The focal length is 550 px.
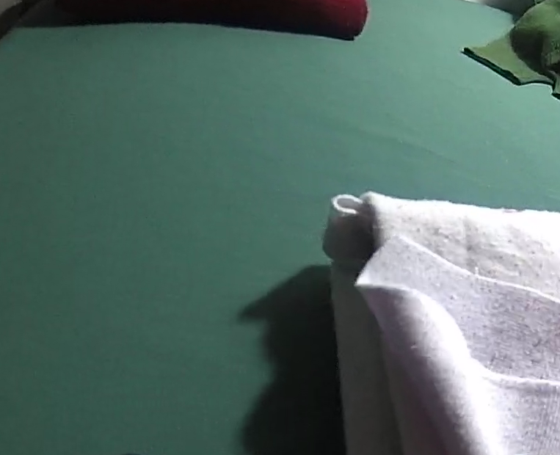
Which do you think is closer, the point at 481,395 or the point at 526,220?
the point at 481,395

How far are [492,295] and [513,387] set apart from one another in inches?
1.30

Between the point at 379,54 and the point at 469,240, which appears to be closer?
the point at 469,240

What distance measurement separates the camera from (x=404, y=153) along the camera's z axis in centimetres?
32.3

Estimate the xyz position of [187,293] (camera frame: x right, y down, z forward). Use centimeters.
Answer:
(-3.7, 2.6, 21.9)

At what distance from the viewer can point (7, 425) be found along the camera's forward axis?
0.16 meters

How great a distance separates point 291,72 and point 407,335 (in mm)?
274

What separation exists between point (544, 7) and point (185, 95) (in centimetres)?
39.8

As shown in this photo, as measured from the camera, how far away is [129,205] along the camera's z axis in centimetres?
25.6

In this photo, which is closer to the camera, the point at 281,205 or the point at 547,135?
the point at 281,205

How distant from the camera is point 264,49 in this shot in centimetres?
41.3

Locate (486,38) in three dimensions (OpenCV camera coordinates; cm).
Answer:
(21.5, -21.3, 54.0)

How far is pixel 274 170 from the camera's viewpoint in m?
0.29

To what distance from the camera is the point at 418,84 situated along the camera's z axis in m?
0.41

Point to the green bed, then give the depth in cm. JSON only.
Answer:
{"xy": [131, 208], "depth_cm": 25.5}

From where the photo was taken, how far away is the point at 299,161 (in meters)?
0.30

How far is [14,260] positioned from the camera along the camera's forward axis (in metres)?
0.22

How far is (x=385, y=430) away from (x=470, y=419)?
31mm
